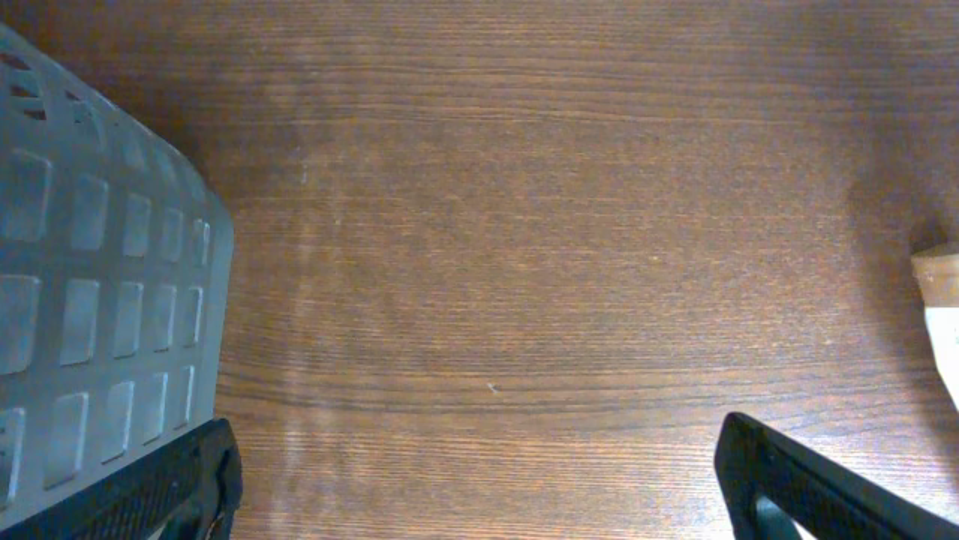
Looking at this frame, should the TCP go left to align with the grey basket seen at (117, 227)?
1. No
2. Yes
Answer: 2
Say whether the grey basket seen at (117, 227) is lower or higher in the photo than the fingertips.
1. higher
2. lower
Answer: 1
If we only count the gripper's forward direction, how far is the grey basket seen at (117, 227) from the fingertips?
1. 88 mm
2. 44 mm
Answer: 1
